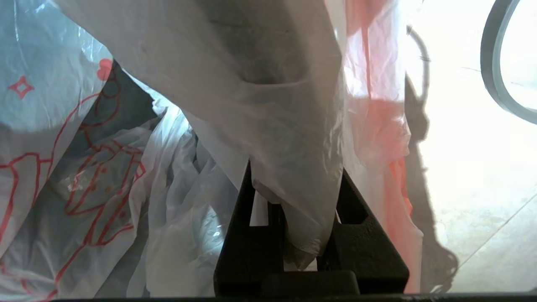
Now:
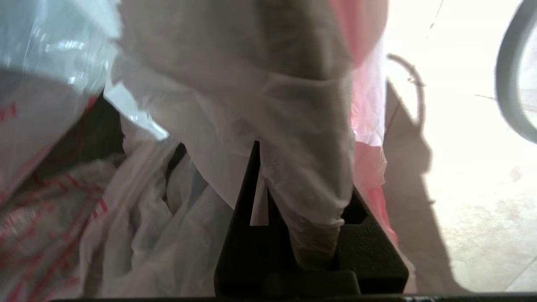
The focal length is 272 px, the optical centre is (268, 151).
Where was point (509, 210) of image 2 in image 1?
[488, 180]
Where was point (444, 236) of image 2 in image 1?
[430, 203]
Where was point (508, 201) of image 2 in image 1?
[487, 171]
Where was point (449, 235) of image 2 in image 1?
[434, 202]
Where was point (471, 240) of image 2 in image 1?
[454, 206]
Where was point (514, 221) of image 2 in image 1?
[492, 190]
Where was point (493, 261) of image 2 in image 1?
[473, 225]
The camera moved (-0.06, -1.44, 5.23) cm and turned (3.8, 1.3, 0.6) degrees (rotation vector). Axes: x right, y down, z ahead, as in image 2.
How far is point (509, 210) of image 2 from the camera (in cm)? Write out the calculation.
Match in image 1: (488, 180)
Lens distortion: small
With the camera's turn undone = (488, 180) rotated by (-3.8, -1.3, -0.6) degrees = (480, 195)
Disparity in x = 480 - 509 = -29 px
Pixels from centre = 480 - 268 = 212 px
Depth = (focal length * move right - pixels from centre * move ahead) / disparity = (272 * (-0.06) - 212 * 5.23) / (-29) = (-16.32 - 1108.76) / (-29) = -1125.08 / (-29) = 38.8 cm
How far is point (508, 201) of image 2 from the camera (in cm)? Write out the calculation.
Match in image 1: (487, 171)
Lens distortion: small
With the camera's turn undone = (487, 171) rotated by (-3.8, -1.3, -0.6) degrees = (479, 186)
Disparity in x = 479 - 508 = -29 px
Pixels from centre = 479 - 268 = 211 px
Depth = (focal length * move right - pixels from centre * move ahead) / disparity = (272 * (-0.06) - 211 * 5.23) / (-29) = (-16.32 - 1103.53) / (-29) = -1119.85 / (-29) = 38.6 cm
